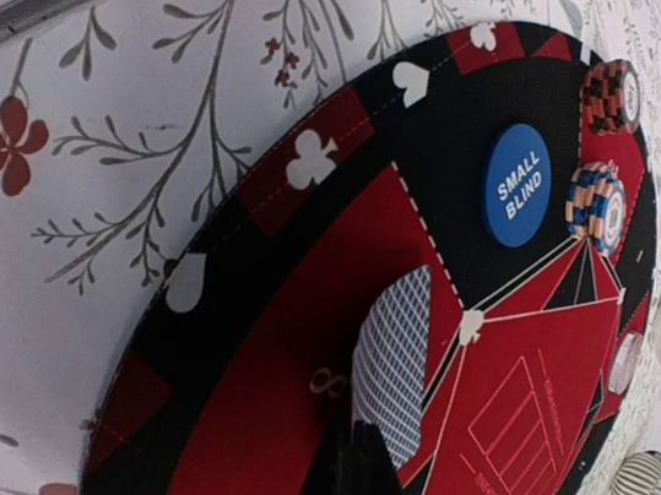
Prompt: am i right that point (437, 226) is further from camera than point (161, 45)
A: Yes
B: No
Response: A

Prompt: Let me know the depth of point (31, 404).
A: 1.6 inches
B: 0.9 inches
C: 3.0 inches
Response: C

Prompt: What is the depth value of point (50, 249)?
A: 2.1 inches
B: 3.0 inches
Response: B

